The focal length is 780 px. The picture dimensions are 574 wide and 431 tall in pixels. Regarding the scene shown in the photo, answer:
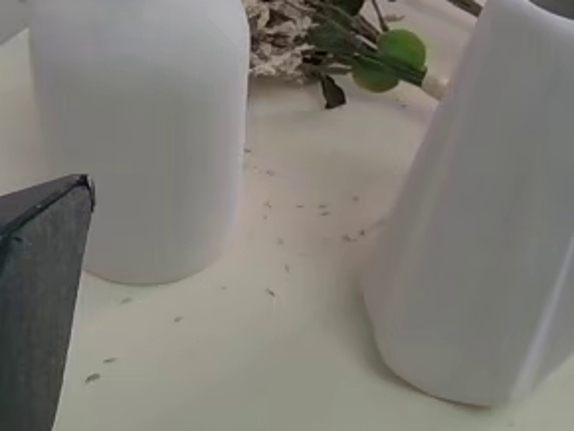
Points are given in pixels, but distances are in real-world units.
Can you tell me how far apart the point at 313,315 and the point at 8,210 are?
21.5 cm

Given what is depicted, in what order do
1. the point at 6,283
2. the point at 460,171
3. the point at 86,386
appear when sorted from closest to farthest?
1. the point at 6,283
2. the point at 460,171
3. the point at 86,386

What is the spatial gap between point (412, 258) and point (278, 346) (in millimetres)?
65

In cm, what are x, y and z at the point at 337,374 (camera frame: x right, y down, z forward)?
(1.7, 5.5, 27.4)

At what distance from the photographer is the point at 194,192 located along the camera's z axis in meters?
0.27

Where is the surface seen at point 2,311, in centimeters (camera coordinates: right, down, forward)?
(-2.6, 0.9, 7.2)

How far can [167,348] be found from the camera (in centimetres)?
27.6

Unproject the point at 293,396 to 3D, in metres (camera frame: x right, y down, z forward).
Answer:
(0.002, 0.061, 0.267)

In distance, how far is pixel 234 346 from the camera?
0.28 m

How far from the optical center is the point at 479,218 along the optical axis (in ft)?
0.73

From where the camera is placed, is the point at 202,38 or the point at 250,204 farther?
the point at 250,204

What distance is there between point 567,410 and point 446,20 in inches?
10.26

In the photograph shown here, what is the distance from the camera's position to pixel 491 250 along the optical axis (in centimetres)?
22.7

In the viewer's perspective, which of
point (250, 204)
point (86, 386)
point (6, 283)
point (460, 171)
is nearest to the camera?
point (6, 283)

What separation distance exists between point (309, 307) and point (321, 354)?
2.1 cm

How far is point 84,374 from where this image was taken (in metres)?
0.27

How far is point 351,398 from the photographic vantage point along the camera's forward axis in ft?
0.88

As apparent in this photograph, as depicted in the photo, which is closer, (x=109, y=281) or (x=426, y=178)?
(x=426, y=178)

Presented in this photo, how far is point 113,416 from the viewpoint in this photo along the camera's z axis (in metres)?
0.26

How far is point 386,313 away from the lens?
262 millimetres

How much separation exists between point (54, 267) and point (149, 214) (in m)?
0.18

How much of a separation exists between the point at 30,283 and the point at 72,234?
1.6 centimetres

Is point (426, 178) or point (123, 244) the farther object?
point (123, 244)
